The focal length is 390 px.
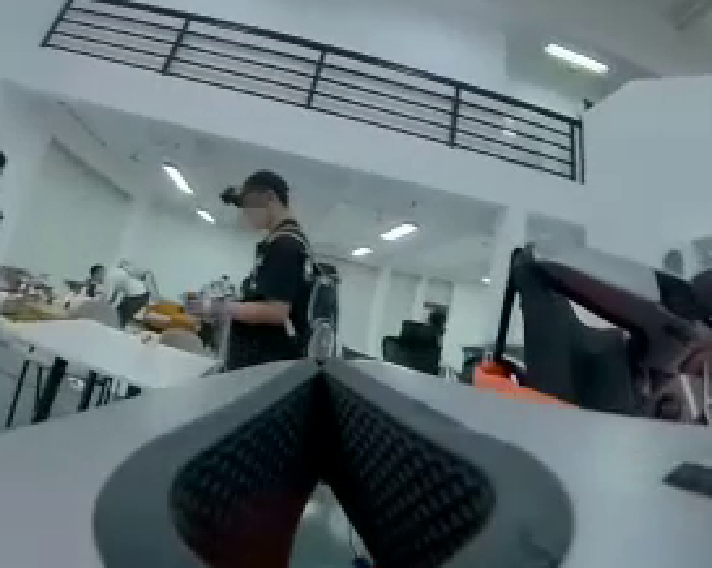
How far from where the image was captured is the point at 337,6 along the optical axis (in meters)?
3.617

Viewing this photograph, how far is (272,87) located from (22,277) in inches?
165.44

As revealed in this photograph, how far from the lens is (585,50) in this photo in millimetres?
4472

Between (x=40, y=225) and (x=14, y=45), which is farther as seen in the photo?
(x=40, y=225)

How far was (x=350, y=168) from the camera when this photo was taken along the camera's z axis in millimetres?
3475

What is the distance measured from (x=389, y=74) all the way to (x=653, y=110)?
8.749ft

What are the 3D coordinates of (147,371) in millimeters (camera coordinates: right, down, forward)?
(-703, 332, 1305)

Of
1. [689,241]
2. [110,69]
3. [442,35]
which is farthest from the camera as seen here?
[442,35]

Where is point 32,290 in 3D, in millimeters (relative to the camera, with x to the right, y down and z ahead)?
(-4361, 371, 4576)

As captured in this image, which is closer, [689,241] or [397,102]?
[689,241]

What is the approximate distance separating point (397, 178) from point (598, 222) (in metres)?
2.090

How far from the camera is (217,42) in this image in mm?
3340

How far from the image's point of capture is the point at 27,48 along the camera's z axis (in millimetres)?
2819

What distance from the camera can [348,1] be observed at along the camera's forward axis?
3.640 m

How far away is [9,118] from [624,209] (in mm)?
6315

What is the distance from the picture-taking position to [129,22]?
3.095m

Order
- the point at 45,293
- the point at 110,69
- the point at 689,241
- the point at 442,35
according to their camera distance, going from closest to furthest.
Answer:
the point at 689,241, the point at 110,69, the point at 442,35, the point at 45,293

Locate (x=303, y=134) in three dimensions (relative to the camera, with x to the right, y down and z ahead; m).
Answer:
(-0.475, -1.346, 3.374)

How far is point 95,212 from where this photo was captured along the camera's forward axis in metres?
5.680

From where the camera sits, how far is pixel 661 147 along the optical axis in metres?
2.928

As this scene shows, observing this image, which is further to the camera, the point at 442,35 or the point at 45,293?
the point at 45,293

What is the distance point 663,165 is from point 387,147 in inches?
99.65

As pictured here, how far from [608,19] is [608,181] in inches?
112.64
